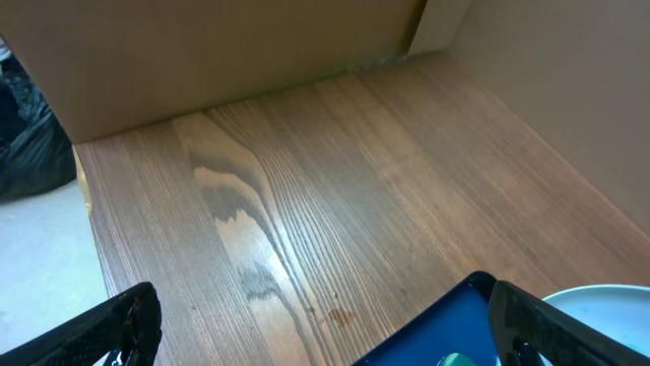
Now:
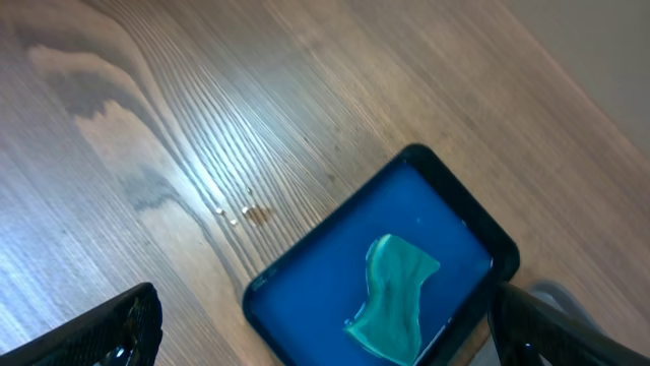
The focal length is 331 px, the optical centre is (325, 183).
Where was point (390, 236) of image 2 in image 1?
[457, 355]
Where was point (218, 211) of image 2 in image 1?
[309, 309]
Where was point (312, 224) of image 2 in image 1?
[385, 332]
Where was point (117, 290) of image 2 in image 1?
[224, 364]
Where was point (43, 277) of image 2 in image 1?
[174, 342]
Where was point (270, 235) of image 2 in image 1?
[350, 336]
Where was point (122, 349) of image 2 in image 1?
on the gripper
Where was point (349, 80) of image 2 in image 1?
[422, 209]
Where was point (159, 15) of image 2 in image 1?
[282, 150]
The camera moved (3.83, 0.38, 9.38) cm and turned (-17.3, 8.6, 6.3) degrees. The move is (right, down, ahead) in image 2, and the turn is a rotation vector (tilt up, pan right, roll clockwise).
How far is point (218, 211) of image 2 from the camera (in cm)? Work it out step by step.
In image 1: (309, 309)
Lens distortion: small
Without the rotation = (309, 309) rotated by (17.3, -8.6, -6.3) degrees = (269, 208)
Shift in x = 269 - 218 = 51 px
Pixels from centre = 269 - 325 = -56 px
Depth = (focal length * move right - pixels from centre * move ahead) / shift = (331 * 3.83 - (-56) * 9.38) / 51 = (1267.73 - (-525.28)) / 51 = 1793.01 / 51 = 35.2 cm
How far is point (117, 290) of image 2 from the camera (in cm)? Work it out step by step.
In image 1: (224, 364)
Lens distortion: small
Without the rotation = (224, 364) rotated by (17.3, -8.6, -6.3) degrees = (196, 267)
Shift in x = 196 - 117 = 79 px
Pixels from centre = 196 - 325 = -129 px
Depth = (focal length * move right - pixels from centre * move ahead) / shift = (331 * 3.83 - (-129) * 9.38) / 79 = (1267.73 - (-1210.02)) / 79 = 2477.75 / 79 = 31.4 cm
